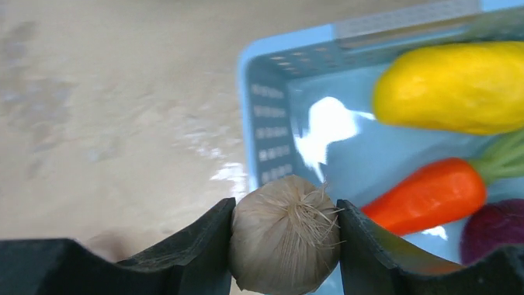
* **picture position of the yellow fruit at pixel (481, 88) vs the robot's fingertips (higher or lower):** higher
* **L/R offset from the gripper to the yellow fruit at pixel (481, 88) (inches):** right 4.6
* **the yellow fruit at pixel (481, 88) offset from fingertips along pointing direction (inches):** 3.0
